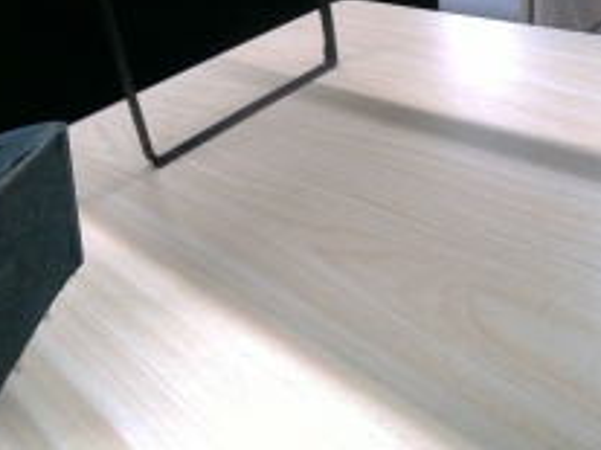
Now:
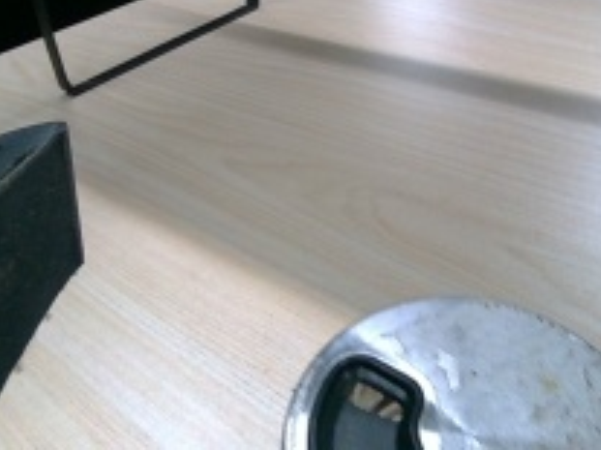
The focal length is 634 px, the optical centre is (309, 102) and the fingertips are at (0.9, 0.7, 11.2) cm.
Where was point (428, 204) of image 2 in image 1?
[528, 307]
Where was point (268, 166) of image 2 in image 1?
[357, 255]
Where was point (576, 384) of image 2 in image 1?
out of view
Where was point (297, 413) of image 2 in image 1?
out of view
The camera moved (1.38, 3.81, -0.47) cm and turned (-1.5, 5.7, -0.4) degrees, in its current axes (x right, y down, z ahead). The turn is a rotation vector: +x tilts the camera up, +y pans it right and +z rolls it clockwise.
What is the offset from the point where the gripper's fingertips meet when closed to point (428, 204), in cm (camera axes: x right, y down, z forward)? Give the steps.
In image 1: (528, 307)
Lens distortion: small
With the camera's turn undone = (528, 307) rotated by (1.5, -5.7, 0.4) degrees = (457, 285)
Shift in y = 285 − 204 = 81 px
Pixels from centre = 285 − 102 = 183 px
Depth = (focal length × move down − pixels from centre × move ahead) ÷ shift = (634 × 3.81 − 183 × (-0.47)) ÷ 81 = (2415.54 − (-86.01)) ÷ 81 = 2501.55 ÷ 81 = 30.9 cm
Right of the camera = (x − centre x) × depth ÷ focal length = (428 − 309) × 30.9 ÷ 634 = 5.8 cm
Down from the camera = (y − centre y) × depth ÷ focal length = (204 − 102) × 30.9 ÷ 634 = 5.0 cm
Offset = (right, down, depth) − fingertips = (5.8, 5.0, 30.9) − (0.9, 0.7, 11.2) = (4.9, 4.3, 19.7) cm
Between the fingers? no
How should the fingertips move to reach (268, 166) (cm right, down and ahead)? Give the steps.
In image 1: (357, 255)
Lens distortion: small
With the camera's turn undone = (357, 255) rotated by (1.5, -5.7, 0.4) degrees = (293, 237)
Shift in y = 237 − 166 = 71 px
Pixels from centre = 237 − 102 = 135 px
Depth = (focal length × move down − pixels from centre × move ahead) ÷ shift = (634 × 3.81 − 135 × (-0.47)) ÷ 71 = (2415.54 − (-63.45)) ÷ 71 = 2478.99 ÷ 71 = 34.9 cm
Right of the camera = (x − centre x) × depth ÷ focal length = (268 − 309) × 34.9 ÷ 634 = -2.3 cm
Down from the camera = (y − centre y) × depth ÷ focal length = (166 − 102) × 34.9 ÷ 634 = 3.5 cm
Offset = (right, down, depth) − fingertips = (-2.3, 3.5, 34.9) − (0.9, 0.7, 11.2) = (-3.2, 2.8, 23.7) cm
Between the fingers? no
